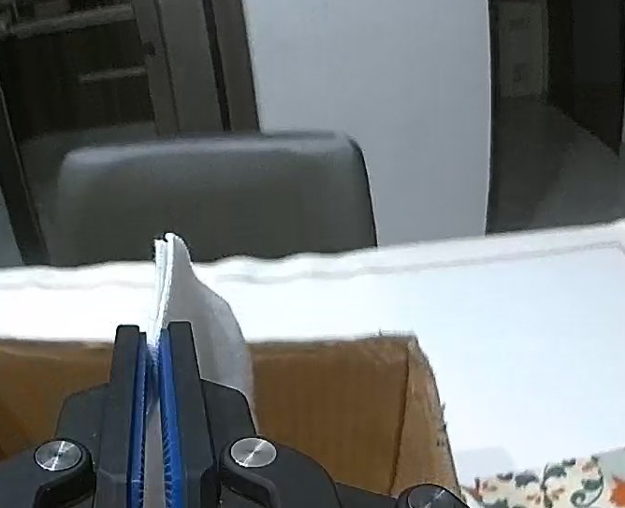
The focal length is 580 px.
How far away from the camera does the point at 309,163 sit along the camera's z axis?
598 millimetres

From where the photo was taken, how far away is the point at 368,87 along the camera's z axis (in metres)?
1.31

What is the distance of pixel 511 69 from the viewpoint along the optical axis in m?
3.17

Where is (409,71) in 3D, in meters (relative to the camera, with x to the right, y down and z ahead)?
(0.241, -0.411, 1.294)

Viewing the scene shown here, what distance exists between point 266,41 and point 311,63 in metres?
0.11

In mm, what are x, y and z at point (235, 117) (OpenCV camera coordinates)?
(-180, -325, 1344)

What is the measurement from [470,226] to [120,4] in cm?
246.2

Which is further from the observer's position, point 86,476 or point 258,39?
point 258,39

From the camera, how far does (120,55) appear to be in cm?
300.1

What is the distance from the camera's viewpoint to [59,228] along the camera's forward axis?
2.036ft

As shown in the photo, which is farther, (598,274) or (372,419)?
(598,274)

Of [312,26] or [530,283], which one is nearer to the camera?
[530,283]

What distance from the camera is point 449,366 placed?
1.445 feet

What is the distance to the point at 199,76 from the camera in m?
1.41

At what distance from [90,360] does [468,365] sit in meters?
0.30

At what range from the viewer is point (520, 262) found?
556 millimetres

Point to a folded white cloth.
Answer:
[201, 321]

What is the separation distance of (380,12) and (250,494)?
128.6 centimetres
